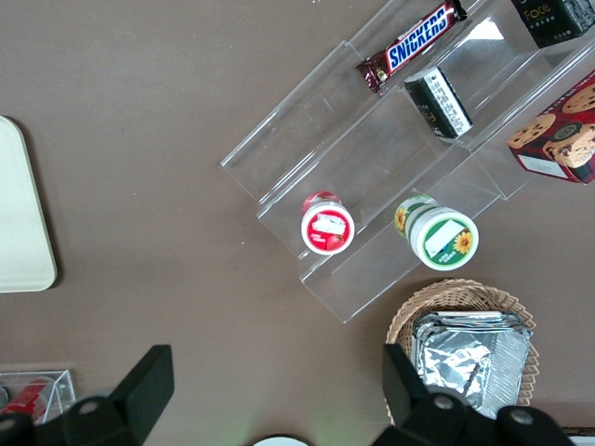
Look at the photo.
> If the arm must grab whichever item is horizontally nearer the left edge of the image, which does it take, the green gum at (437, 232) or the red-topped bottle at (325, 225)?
The red-topped bottle.
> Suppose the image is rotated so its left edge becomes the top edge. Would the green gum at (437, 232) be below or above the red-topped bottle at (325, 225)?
Below.
